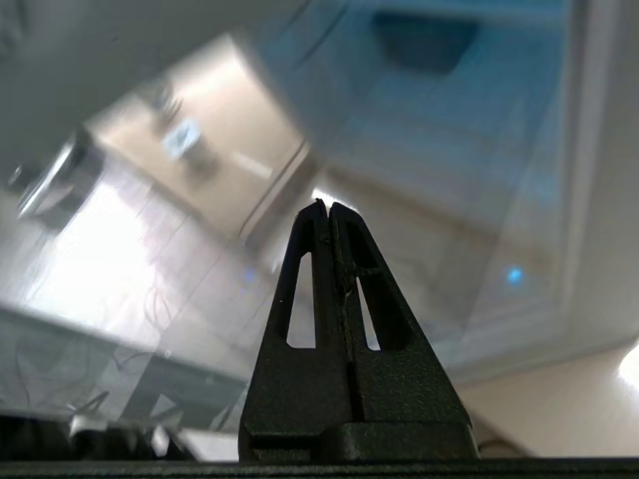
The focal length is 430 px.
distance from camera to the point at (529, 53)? ~18.4 inches.
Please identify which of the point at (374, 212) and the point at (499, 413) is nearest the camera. The point at (499, 413).
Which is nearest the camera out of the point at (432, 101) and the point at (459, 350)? The point at (459, 350).
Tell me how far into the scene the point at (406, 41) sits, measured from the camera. ~19.9 inches.
